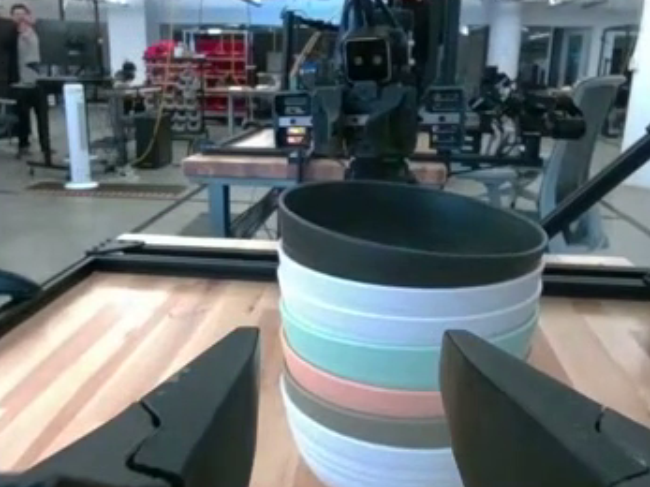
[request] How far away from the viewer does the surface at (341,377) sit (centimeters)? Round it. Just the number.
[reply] 31
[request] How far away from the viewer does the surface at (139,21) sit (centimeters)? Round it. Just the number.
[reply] 529
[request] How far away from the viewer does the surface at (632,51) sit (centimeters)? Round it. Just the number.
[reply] 477
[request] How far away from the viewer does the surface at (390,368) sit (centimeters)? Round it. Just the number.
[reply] 30
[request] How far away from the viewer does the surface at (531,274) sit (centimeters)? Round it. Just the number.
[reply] 31
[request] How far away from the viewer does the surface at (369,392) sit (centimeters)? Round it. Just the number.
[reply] 31
